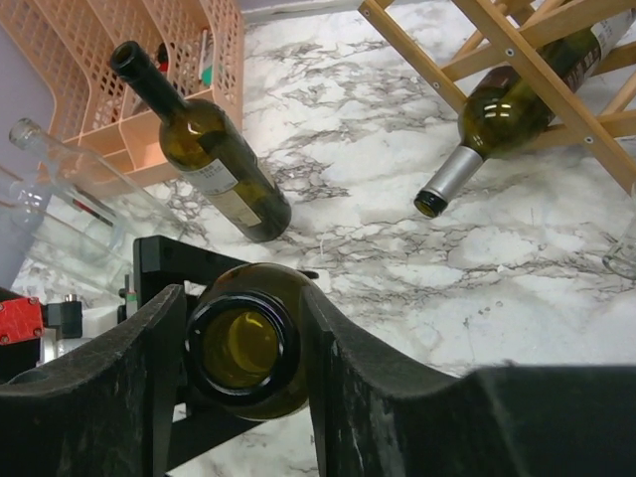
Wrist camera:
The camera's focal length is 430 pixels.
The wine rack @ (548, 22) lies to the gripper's right.
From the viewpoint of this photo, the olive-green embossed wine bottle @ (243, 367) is 0.149 m away.
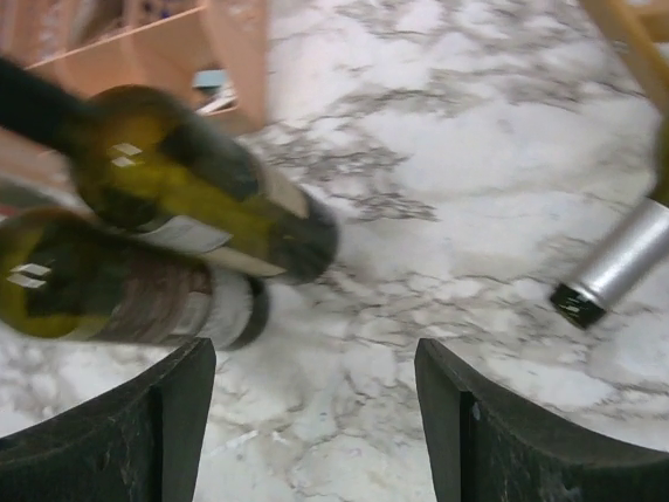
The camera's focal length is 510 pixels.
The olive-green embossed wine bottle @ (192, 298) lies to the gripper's left.
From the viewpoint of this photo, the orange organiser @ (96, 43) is 0.432 m away.
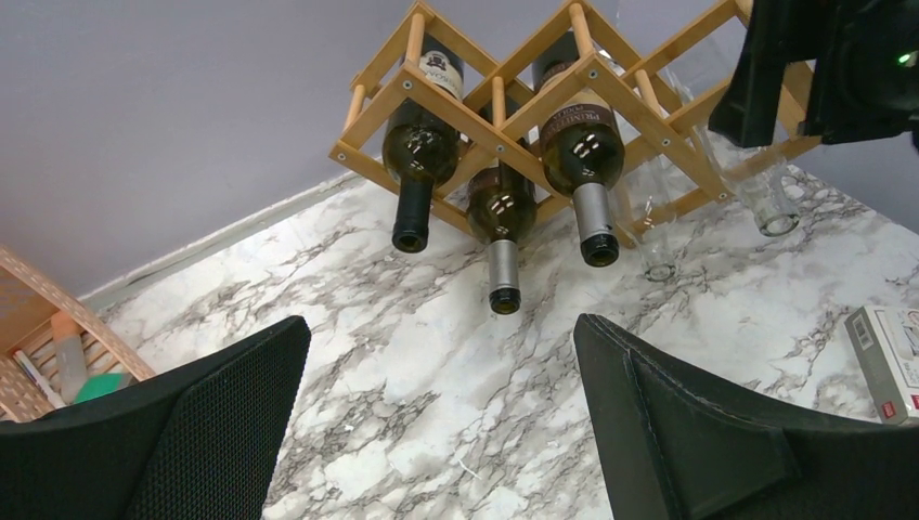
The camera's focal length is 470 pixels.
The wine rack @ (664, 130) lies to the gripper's right.
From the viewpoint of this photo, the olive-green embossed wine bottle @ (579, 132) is 0.406 m away.
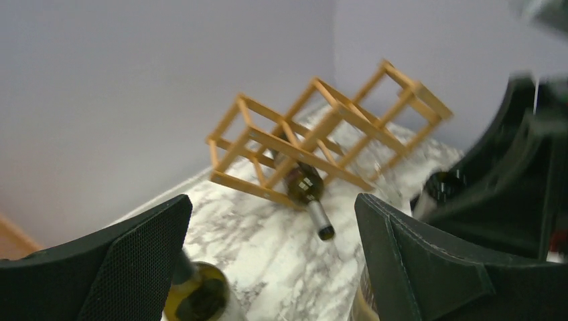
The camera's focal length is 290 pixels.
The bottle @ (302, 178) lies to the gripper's right.
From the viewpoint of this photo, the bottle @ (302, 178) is 0.547 m away.
